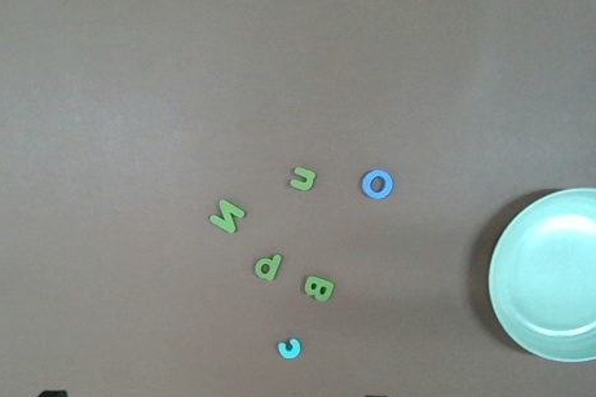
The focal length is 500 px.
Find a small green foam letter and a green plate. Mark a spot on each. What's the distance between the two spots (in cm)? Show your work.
Small green foam letter: at (319, 289), depth ≈ 58.4 cm
Green plate: at (573, 273), depth ≈ 57.6 cm
Difference across the image ≈ 29.4 cm
Depth difference = 58.4 - 57.6 = 0.8 cm
Distance = √(difference across the image² + depth difference²) = √(29.4² + 0.8²) = 29.4 cm
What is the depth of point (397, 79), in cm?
56.3
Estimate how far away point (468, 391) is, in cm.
59.8
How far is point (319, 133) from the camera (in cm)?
57.1
